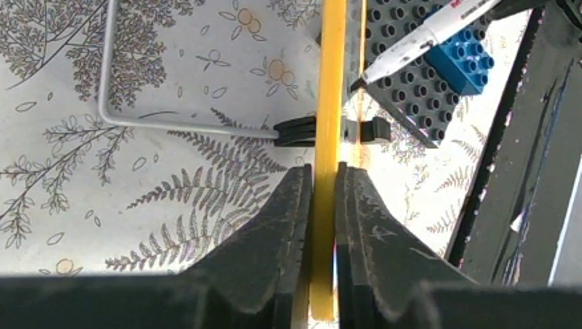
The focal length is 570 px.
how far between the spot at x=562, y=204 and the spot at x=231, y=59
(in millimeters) About 364mm
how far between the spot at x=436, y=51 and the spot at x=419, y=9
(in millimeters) About 34mm
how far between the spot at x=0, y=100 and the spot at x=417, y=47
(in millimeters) About 186mm
